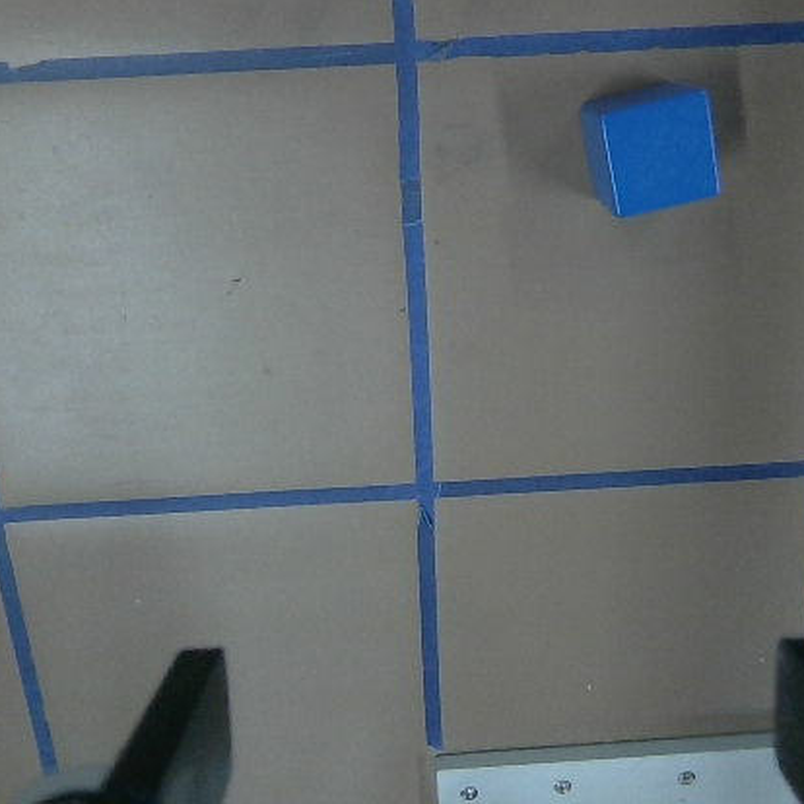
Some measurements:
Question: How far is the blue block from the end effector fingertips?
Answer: around 299 millimetres

